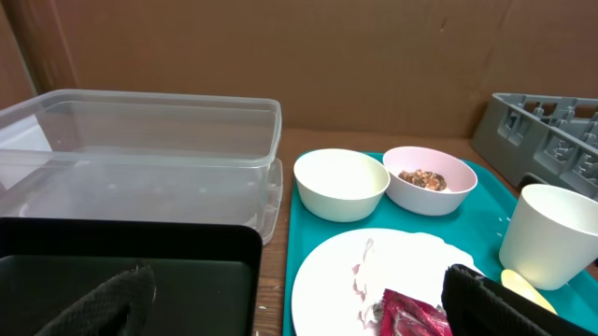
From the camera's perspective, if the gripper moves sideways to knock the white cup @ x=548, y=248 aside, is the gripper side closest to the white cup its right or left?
right
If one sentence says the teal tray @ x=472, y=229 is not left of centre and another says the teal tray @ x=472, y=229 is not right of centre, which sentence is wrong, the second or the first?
the second
